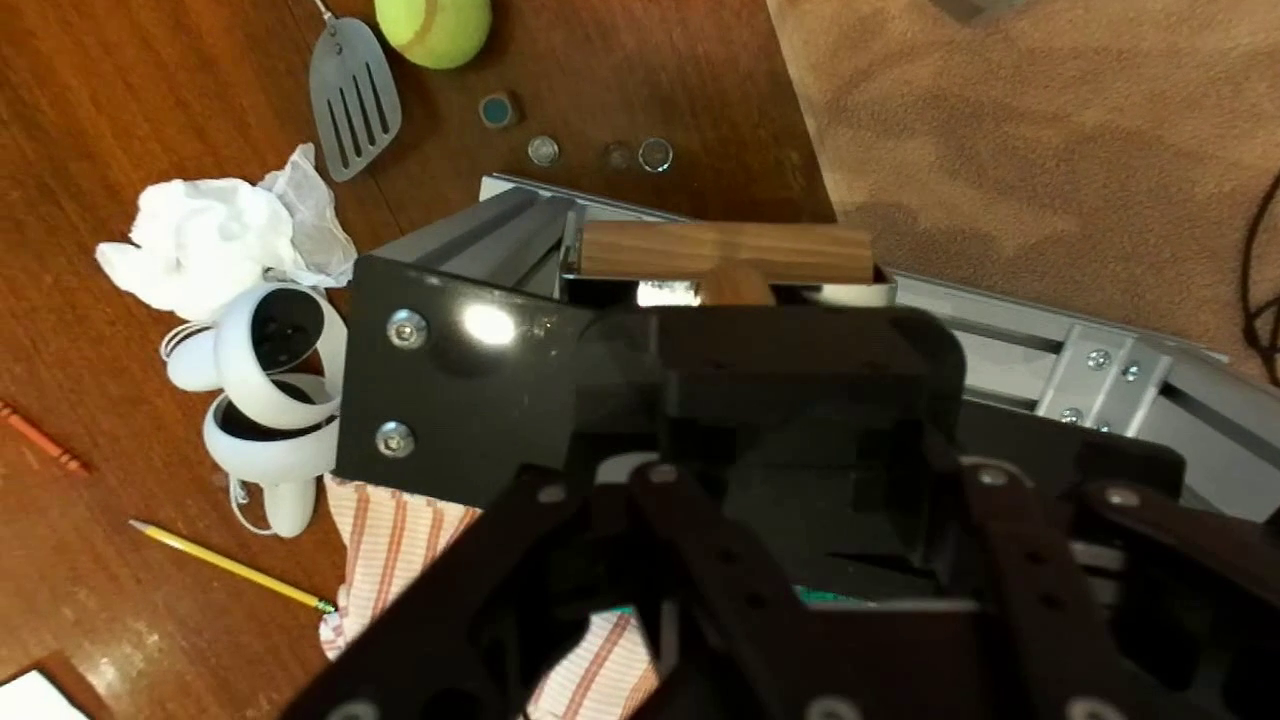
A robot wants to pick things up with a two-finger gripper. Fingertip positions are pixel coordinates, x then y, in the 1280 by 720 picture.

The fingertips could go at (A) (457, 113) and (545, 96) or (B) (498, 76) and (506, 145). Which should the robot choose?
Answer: A

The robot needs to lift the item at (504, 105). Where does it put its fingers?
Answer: [[471, 115], [534, 107]]

